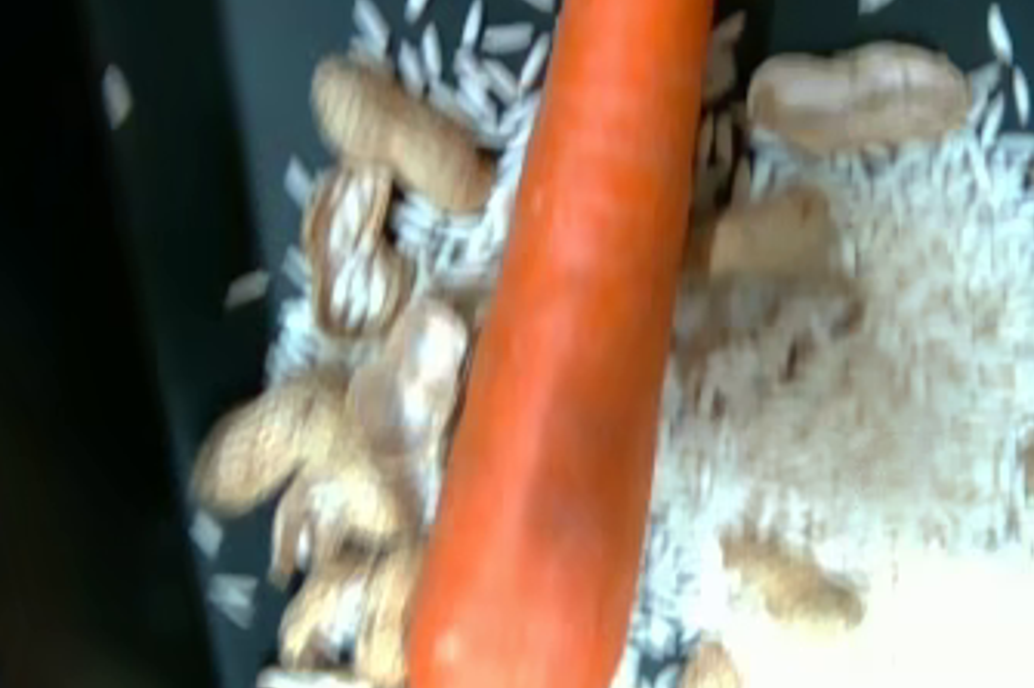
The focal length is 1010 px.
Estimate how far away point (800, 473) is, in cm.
15.0
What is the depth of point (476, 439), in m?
0.130
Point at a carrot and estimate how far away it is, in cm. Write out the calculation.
Location: (544, 501)
Endpoints: (500, 282), (672, 321)
Size in the image = sqrt((672 - 500)^2 + (321 - 282)^2) = 176 px
Actual size ≈ 2.2 cm
Depth = focal length * actual size / size in the image = 1010 * 2.2 / 176 = 12.6 cm
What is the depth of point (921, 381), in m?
0.147
